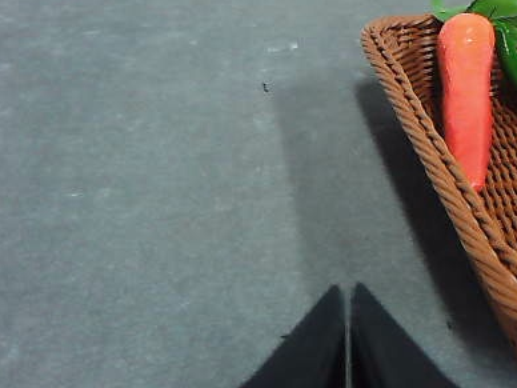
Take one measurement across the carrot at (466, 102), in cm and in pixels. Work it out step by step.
Actual span ≈ 2.9 cm
Edges: (441, 102), (491, 102)
Apparent span = 491 - 441 = 50 px
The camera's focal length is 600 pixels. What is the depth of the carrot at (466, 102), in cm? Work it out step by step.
Distance from the camera = focal length × actual span / apparent span = 600 × 2.9 / 50 = 34.8 cm
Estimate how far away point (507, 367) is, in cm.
25.7
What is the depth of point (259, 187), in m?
0.36
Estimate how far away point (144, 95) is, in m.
0.46
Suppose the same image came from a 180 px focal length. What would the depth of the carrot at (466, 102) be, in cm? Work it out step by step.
Distance from the camera = focal length × actual span / apparent span = 180 × 2.9 / 50 = 10.4 cm
